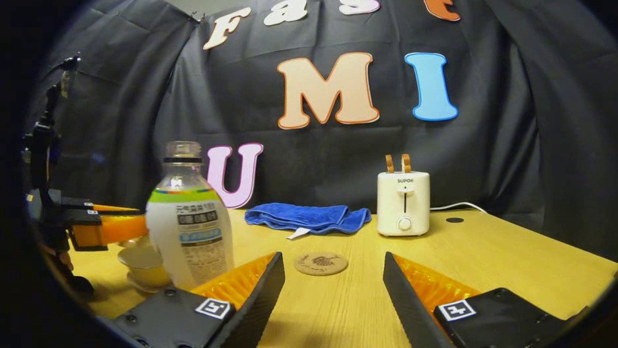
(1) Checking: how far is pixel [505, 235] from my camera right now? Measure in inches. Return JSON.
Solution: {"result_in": 11}
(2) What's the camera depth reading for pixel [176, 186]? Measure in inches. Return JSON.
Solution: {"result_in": 5}
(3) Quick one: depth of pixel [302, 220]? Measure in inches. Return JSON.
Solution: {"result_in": 23}
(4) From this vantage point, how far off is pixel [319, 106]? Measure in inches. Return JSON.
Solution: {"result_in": 28}
